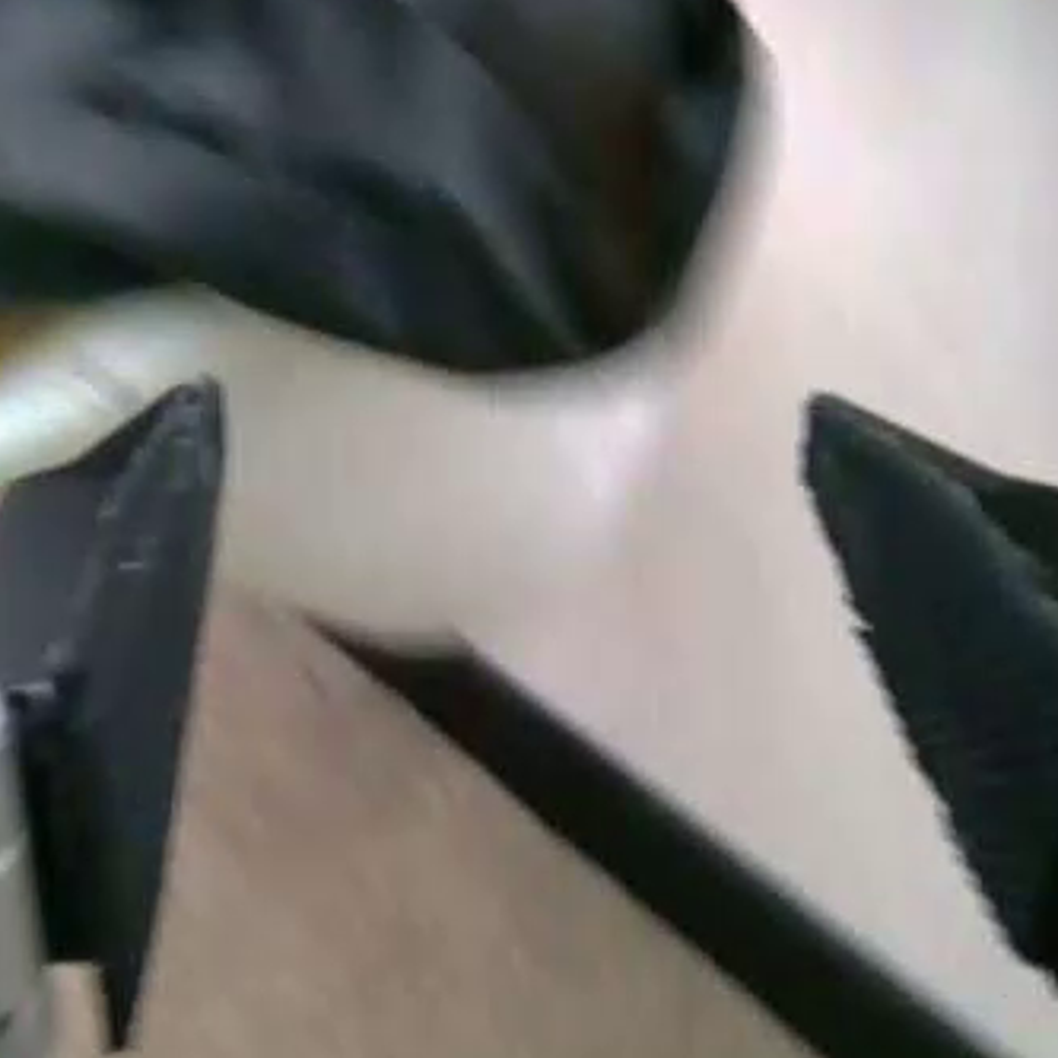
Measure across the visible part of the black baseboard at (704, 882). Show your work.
True size ≈ 5.1 cm
Edge pixels: (671, 926), (729, 851)
Size in the image = √((729 - 671)² + (926 - 851)²) = 95 px
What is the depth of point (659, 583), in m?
0.514
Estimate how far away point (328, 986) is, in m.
0.522
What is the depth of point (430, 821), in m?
0.616
